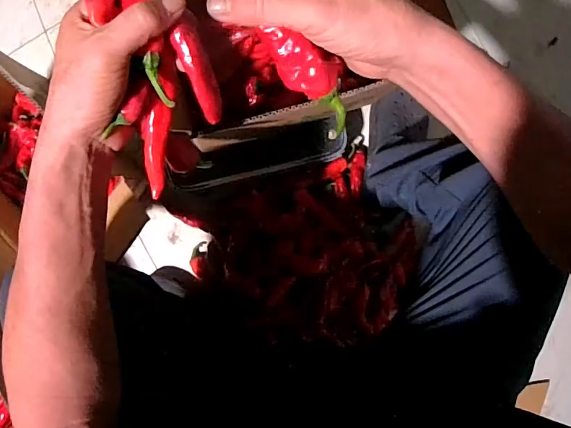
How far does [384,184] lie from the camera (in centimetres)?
64.7

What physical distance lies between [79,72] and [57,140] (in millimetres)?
47

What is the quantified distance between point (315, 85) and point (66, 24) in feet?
0.550

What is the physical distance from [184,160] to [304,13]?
162mm

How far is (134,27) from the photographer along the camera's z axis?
0.738 feet

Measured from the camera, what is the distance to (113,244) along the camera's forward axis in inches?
19.82

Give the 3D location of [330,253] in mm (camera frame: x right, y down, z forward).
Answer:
(70, 63, 690)

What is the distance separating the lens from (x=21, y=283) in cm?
26.8

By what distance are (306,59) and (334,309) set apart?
21.13 inches

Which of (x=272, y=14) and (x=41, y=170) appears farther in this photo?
(x=41, y=170)

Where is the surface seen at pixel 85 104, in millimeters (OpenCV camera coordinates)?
(-120, -63, 239)

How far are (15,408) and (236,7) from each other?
1.059 feet

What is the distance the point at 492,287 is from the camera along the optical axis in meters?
0.364

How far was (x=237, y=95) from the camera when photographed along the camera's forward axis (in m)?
0.572

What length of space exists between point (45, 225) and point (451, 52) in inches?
10.96

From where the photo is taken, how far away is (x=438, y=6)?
1.370ft

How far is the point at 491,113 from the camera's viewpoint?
0.254 meters

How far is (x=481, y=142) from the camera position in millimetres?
272

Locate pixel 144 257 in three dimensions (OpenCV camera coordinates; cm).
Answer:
(-25.1, 8.3, 76.8)
